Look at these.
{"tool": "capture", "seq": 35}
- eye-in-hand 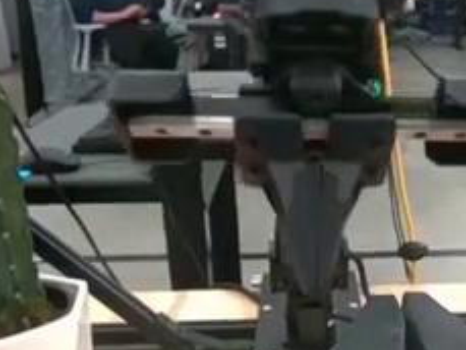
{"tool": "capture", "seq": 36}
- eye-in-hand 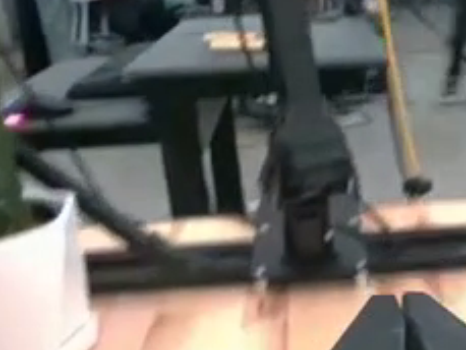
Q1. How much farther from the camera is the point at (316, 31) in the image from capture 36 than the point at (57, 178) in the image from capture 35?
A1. 19 cm

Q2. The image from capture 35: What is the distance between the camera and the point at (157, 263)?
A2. approx. 304 cm

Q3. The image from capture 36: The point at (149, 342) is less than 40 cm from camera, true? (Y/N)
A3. N

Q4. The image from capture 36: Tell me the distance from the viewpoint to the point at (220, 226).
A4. approx. 85 cm

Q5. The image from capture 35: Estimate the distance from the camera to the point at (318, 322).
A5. approx. 71 cm

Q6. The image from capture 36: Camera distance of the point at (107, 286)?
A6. approx. 74 cm

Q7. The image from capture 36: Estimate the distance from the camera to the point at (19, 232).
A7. approx. 60 cm

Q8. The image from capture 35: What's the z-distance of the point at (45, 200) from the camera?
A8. approx. 121 cm

